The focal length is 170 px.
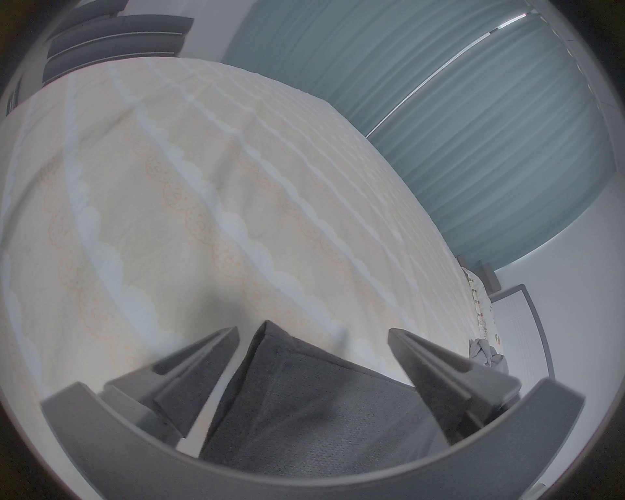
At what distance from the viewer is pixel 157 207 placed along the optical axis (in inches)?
3.15

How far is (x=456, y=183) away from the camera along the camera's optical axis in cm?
97.4

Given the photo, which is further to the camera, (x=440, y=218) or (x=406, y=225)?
(x=440, y=218)

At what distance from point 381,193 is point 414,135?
1.048 m

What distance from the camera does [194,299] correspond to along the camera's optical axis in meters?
0.076

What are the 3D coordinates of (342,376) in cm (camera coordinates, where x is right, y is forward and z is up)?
(2.0, 9.4, -8.3)

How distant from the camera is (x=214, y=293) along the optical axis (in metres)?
0.084

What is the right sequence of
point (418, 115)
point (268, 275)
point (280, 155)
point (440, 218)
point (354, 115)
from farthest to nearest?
point (440, 218) > point (354, 115) > point (418, 115) > point (280, 155) > point (268, 275)

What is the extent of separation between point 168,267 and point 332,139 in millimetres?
414

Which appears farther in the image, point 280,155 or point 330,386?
point 280,155

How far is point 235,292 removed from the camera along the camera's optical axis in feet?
0.300

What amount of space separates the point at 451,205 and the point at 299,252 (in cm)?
149.6

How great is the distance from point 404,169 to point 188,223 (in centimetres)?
139.5

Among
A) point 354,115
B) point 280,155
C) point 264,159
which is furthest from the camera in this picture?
point 354,115

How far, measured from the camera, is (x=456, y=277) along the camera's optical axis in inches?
23.99

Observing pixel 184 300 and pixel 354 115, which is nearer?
pixel 184 300

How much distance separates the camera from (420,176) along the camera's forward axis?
1.073 metres

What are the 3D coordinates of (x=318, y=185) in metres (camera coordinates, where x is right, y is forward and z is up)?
(0.008, 0.204, 0.081)

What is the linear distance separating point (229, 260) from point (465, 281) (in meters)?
1.286

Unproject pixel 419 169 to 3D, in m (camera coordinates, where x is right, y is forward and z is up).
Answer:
(0.794, 1.048, 0.600)

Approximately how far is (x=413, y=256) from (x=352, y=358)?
274 millimetres

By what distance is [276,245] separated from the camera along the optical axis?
0.409 feet

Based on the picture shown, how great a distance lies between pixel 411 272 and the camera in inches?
10.44
